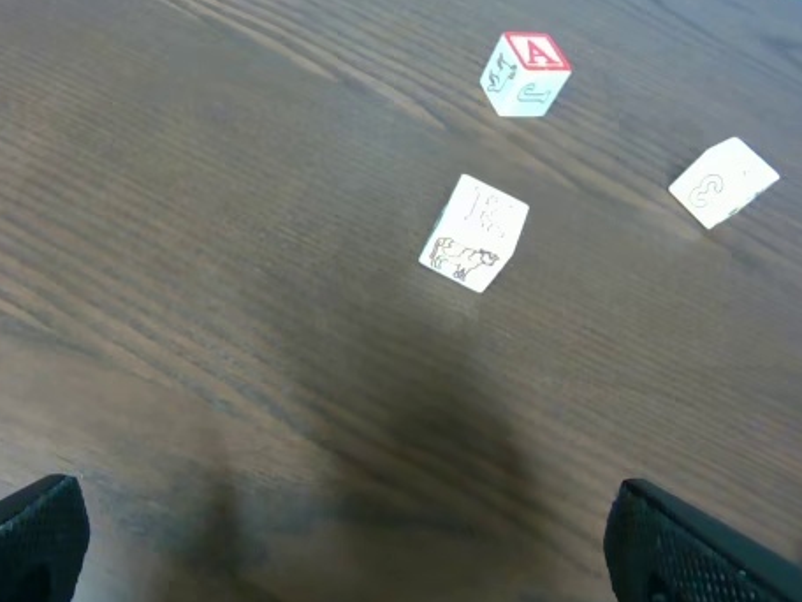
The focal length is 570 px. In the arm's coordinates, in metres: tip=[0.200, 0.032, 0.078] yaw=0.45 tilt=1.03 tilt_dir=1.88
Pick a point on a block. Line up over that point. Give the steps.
Block: at (472, 243)
Going straight down, the gripper lands at: (270, 575)
Offset right in the picture ~ 0.066 m
Offset up in the picture ~ 0.116 m
Picture right, in the arm's axes = (cos(yaw), sin(yaw)) = (cos(0.45), sin(0.45)) = (0.900, 0.435)
Picture up, in the arm's axes = (-sin(yaw), cos(yaw)) = (-0.435, 0.900)
Move = offset right * picture right + offset up * picture up = 0.066 * (0.900, 0.435) + 0.116 * (-0.435, 0.900) = (0.009, 0.133) m
Target = tip + move = (0.200, 0.032) + (0.009, 0.133) = (0.209, 0.165) m
Length of the move = sqrt(0.009**2 + 0.133**2) = 0.133 m
Lined up to begin with (within 0.02 m)? 0.133 >= 0.02, so no
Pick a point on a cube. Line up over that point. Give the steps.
Cube: at (730, 175)
Going straight down, the gripper lands at: (270, 575)
Offset right in the picture ~ 0.210 m
Offset up in the picture ~ 0.183 m
Picture right, in the arm's axes = (cos(yaw), sin(yaw)) = (cos(0.45), sin(0.45)) = (0.900, 0.435)
Picture up, in the arm's axes = (-sin(yaw), cos(yaw)) = (-0.435, 0.900)
Move = offset right * picture right + offset up * picture up = 0.210 * (0.900, 0.435) + 0.183 * (-0.435, 0.900) = (0.109, 0.256) m
Target = tip + move = (0.200, 0.032) + (0.109, 0.256) = (0.309, 0.288) m
Length of the move = sqrt(0.109**2 + 0.256**2) = 0.278 m
Lined up to begin with (within 0.02 m)? 0.278 >= 0.02, so no
